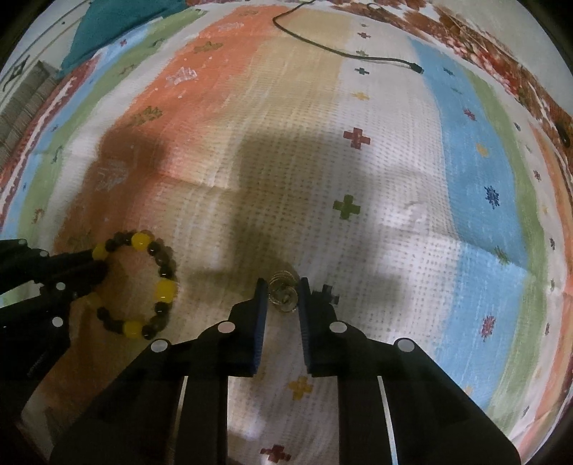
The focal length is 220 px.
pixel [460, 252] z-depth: 12 cm
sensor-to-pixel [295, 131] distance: 15 cm
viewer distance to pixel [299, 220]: 13 cm
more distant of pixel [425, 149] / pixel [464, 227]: pixel [425, 149]
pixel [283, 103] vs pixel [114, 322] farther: pixel [283, 103]
